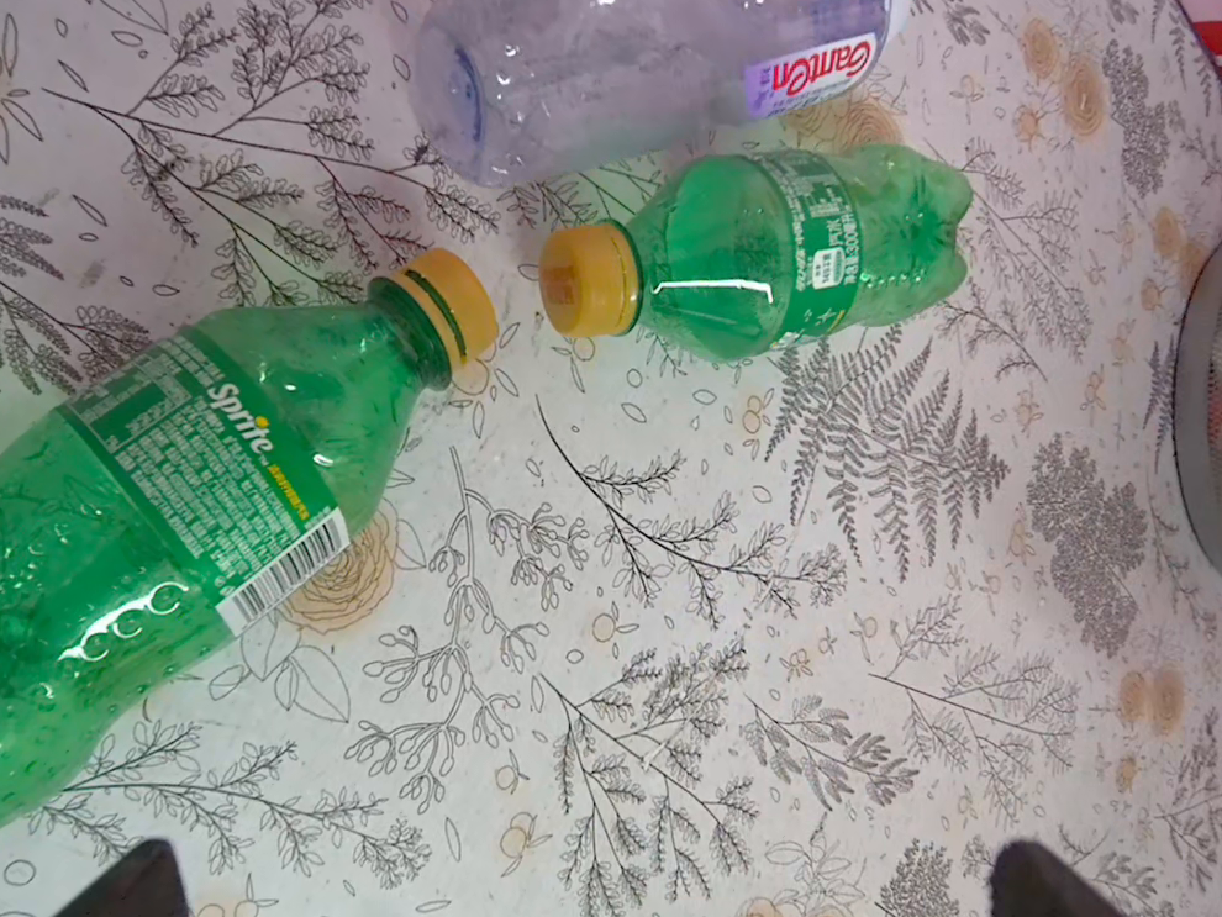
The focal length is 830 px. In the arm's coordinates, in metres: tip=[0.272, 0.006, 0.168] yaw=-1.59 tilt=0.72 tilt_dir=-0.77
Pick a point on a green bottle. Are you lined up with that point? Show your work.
Green bottle: at (59, 535)
Spot straight below the gripper: (289, 631)
Gap right in the picture ≈ -0.054 m
Gap up in the picture ≈ 0.032 m
Picture right, in the arm's axes = (cos(yaw), sin(yaw)) = (cos(-1.59), sin(-1.59)) = (-0.019, -1.000)
Picture up, in the arm's axes = (-sin(yaw), cos(yaw)) = (1.000, -0.019)
Move = gap right · picture right + gap up · picture up = -0.054 · (-0.019, -1.000) + 0.032 · (1.000, -0.019) = (0.033, 0.053) m
Goal = tip + move = (0.272, 0.006) + (0.033, 0.053) = (0.305, 0.059) m
Length of the move = √(0.033² + 0.053²) = 0.062 m
Lined up (within 0.02 m)? 0.062 ≥ 0.02, so no
